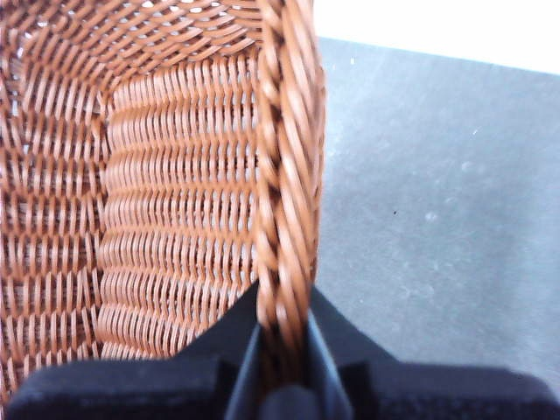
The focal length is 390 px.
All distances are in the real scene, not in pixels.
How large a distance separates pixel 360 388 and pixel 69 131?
0.224 m

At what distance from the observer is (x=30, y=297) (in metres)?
0.213

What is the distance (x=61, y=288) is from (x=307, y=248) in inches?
7.22

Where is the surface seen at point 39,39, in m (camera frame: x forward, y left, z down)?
(0.202, 0.126, -0.087)

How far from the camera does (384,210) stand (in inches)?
18.58

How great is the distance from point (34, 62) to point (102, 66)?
1.31 inches

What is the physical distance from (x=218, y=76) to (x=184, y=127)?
0.032 meters

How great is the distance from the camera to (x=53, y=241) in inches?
8.73

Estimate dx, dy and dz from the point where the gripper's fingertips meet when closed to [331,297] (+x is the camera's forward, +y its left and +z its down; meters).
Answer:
(0.304, -0.047, 0.067)

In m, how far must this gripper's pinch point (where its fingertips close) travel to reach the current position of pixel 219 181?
0.089

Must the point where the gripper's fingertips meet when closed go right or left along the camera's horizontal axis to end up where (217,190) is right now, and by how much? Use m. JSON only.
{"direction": "left", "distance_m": 0.035}

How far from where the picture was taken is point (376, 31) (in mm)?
609

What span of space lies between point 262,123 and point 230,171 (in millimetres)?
95

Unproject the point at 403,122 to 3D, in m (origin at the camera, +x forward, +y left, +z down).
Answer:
(0.537, -0.159, -0.118)

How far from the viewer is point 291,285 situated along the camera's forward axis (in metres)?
0.092

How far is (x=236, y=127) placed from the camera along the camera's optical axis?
0.632 ft

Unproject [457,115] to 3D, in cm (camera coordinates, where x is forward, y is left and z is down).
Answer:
(52.7, -22.6, -12.3)

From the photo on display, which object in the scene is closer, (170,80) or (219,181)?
(219,181)

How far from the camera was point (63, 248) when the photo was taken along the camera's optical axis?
22.4 cm

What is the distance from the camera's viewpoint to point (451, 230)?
0.444 m

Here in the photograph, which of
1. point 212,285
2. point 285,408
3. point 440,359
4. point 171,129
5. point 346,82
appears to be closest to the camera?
point 285,408

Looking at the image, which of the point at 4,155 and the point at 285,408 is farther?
the point at 4,155

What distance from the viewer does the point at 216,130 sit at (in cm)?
19.8

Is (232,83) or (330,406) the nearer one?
(330,406)

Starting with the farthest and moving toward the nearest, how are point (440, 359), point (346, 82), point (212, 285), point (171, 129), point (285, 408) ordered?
1. point (346, 82)
2. point (440, 359)
3. point (171, 129)
4. point (212, 285)
5. point (285, 408)

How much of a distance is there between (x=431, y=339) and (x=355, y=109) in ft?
1.066

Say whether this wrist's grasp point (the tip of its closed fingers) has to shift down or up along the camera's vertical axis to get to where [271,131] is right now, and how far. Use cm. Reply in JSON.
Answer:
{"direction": "up", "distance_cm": 4.9}
